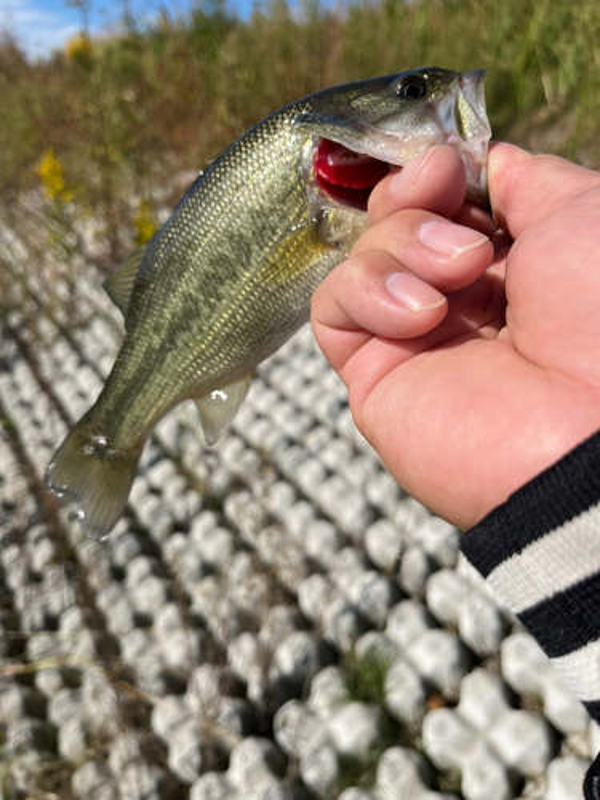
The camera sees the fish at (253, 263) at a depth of 247 millimeters.
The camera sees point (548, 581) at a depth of 176 millimeters.
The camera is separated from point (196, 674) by 336 millimeters.
